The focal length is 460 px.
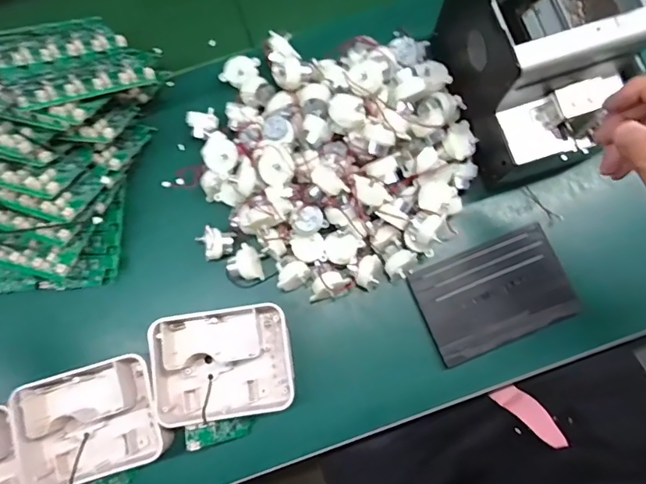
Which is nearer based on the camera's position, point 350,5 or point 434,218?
point 434,218

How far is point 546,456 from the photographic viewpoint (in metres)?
0.497

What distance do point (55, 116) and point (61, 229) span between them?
102 mm

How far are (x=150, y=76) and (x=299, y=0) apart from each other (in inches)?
11.10

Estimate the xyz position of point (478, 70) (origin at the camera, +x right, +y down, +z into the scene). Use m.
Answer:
(0.143, -0.157, 0.419)

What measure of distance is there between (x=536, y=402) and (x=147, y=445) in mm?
431

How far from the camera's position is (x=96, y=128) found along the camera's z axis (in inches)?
17.37

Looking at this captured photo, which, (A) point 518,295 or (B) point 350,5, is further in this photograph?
(B) point 350,5

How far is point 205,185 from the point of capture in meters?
0.475

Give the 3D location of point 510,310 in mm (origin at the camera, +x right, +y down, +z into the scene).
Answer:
(189, 69, 461)

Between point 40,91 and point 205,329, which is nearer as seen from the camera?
point 40,91

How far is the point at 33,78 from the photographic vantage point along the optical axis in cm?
42.5

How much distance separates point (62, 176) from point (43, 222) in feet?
0.156

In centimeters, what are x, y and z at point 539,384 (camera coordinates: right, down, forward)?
(25.5, 16.8, 53.9)

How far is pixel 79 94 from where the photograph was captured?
16.56 inches

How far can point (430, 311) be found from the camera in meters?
0.454

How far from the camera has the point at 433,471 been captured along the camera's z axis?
51.3cm

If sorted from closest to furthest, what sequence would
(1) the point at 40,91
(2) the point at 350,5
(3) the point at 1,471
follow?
(1) the point at 40,91 → (3) the point at 1,471 → (2) the point at 350,5

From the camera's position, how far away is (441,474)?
0.509 m

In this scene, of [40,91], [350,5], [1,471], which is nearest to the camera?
[40,91]

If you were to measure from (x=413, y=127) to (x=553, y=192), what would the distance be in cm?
18.5

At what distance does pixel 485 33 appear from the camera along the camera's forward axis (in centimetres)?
38.9

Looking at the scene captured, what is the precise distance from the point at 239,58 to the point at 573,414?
54.2cm
